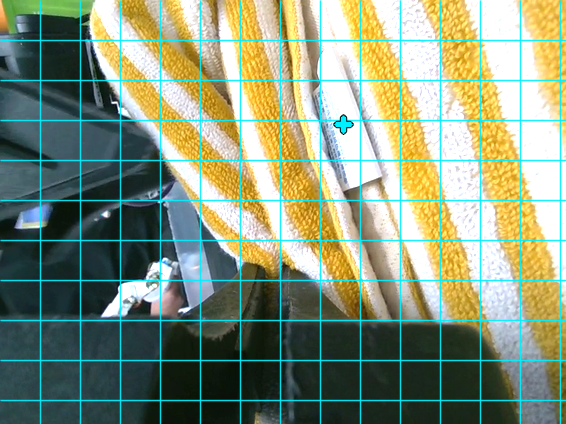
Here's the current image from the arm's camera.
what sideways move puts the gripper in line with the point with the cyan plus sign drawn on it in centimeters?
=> Around 2.1 centimetres to the right.
